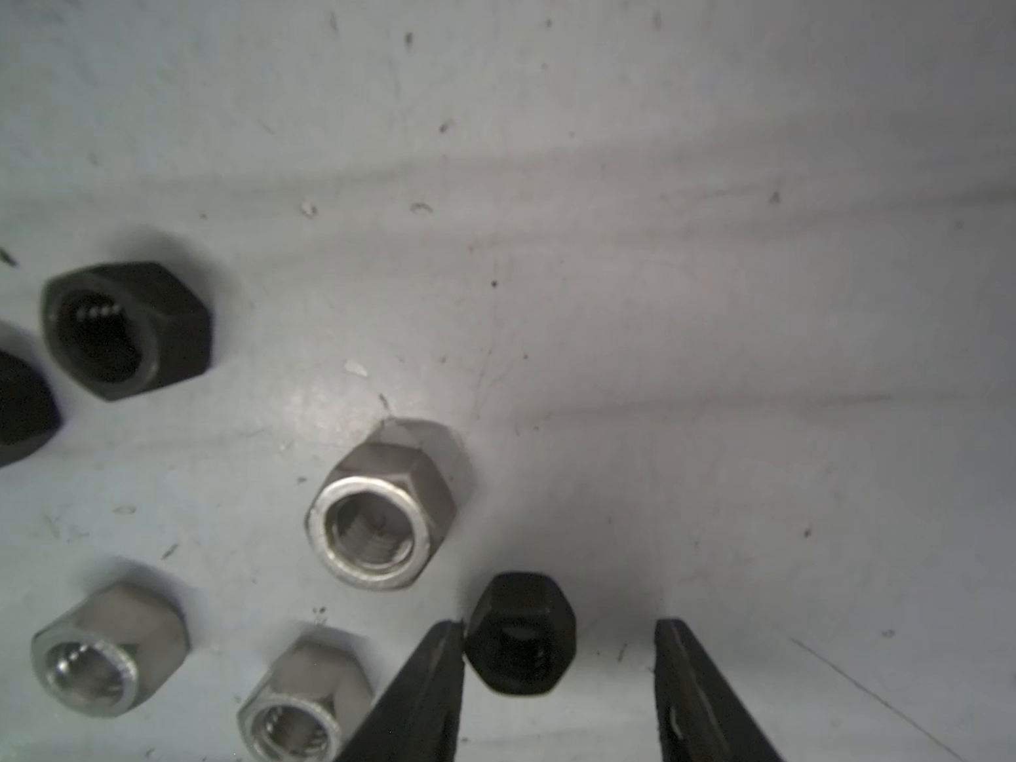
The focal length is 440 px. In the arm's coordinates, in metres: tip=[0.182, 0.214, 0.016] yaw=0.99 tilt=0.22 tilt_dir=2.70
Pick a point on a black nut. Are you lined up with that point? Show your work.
Black nut: pixel (522, 632)
Spot straight below the gripper: (562, 644)
Offset right in the image ≈ -0.009 m
Offset up in the image ≈ 0.006 m
Image right, in the arm's axes = (cos(yaw), sin(yaw)) = (cos(0.99), sin(0.99)) = (0.549, 0.836)
Image up, in the arm's axes = (-sin(yaw), cos(yaw)) = (-0.836, 0.549)
Move = offset right × image right + offset up × image up = -0.009 × (0.549, 0.836) + 0.006 × (-0.836, 0.549) = (-0.010, -0.004) m
New position = tip + move = (0.182, 0.214) + (-0.010, -0.004) = (0.172, 0.210) m
Distance to move = √((-0.010)² + (-0.004)²) = 0.011 m
Lined up (within 0.02 m)? 0.011 < 0.02, so yes
